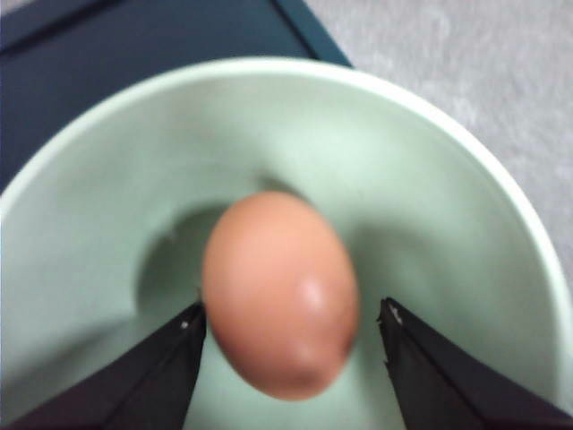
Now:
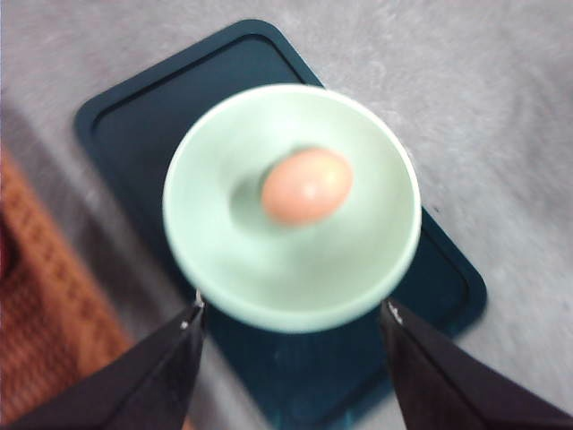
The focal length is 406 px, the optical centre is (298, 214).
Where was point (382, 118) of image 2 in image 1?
[443, 113]
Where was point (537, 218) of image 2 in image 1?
out of view
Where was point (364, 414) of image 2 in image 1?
out of view
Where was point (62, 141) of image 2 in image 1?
out of view
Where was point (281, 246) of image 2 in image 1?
hidden
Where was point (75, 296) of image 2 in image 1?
out of view
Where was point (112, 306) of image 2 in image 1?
out of view
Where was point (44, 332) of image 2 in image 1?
out of view
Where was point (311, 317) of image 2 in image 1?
out of view
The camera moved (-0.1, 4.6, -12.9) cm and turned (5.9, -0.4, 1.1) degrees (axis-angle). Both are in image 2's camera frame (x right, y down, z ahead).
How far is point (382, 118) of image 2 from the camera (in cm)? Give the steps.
Match in image 1: (443, 113)
Lens distortion: small
Corrected for the turn = (443, 113) rotated by (-5.9, 0.4, -1.1) degrees = (442, 154)
Shift in x = 442 - 382 = 60 px
Pixels from centre = 442 - 298 = 144 px
Depth = (focal length · move right - pixels from centre · move ahead) / shift = (406 · (-0.1) - 144 · (-12.9)) / 60 = (-40.6 - (-1857.6)) / 60 = 1817 / 60 = 30.3 cm
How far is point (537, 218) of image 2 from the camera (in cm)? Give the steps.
Match in image 1: out of view, so can't triangulate
Depth by eye ≈ 29.6 cm
